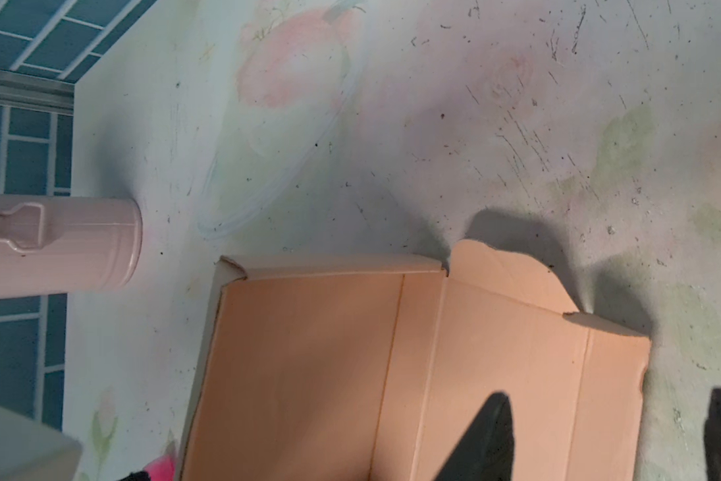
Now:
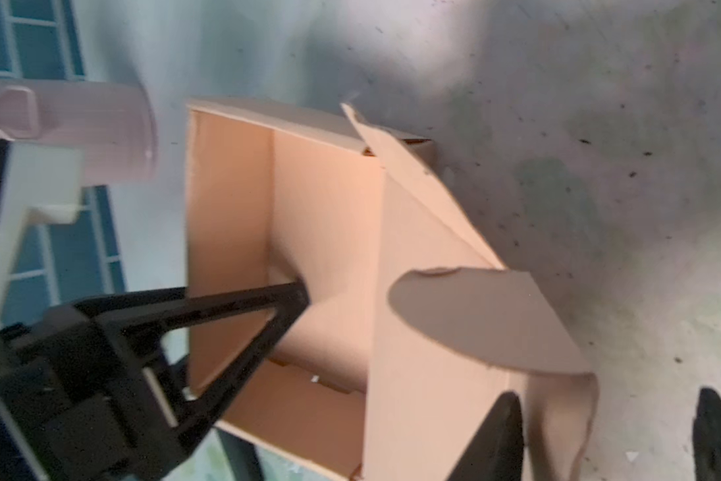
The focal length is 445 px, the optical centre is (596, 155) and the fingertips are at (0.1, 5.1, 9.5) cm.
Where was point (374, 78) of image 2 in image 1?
[365, 208]
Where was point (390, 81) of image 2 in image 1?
[378, 211]
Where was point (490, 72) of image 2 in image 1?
[452, 209]
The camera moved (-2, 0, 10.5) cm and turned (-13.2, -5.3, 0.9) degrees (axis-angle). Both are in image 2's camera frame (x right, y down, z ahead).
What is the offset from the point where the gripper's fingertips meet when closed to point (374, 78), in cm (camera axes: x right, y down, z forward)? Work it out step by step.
Match in image 1: (365, 208)
Lens distortion: small
Without the rotation = (365, 208) rotated by (13.2, 5.3, -0.9) degrees = (415, 108)
Disparity in x = 415 - 374 = 41 px
Pixels from centre = 415 - 596 = -181 px
Depth = (focal length * move right - pixels from centre * move ahead) / disparity = (445 * (-2) - (-181) * 10.5) / 41 = (-890 - (-1900.5)) / 41 = 1010.5 / 41 = 24.6 cm
Right of the camera ~ -12.3 cm
Down from the camera ~ -4.0 cm
Offset = (right, down, depth) - fingertips = (-12.3, -4.0, 24.6) - (0.1, 5.1, 9.5) = (-12.4, -9.1, 15.1) cm
Between the fingers? no
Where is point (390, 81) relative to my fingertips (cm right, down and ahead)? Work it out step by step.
Match in image 1: (378, 211)
Lens distortion: small
Without the rotation = (378, 211) rotated by (13.2, 5.3, -0.9) degrees = (428, 111)
Disparity in x = 428 - 390 = 38 px
Pixels from centre = 428 - 596 = -168 px
Depth = (focal length * move right - pixels from centre * move ahead) / disparity = (445 * (-2) - (-168) * 10.5) / 38 = (-890 - (-1764)) / 38 = 874 / 38 = 23.0 cm
Right of the camera ~ -10.6 cm
Down from the camera ~ -3.6 cm
Offset = (right, down, depth) - fingertips = (-10.6, -3.6, 23.0) - (0.1, 5.1, 9.5) = (-10.7, -8.7, 13.5) cm
Between the fingers? no
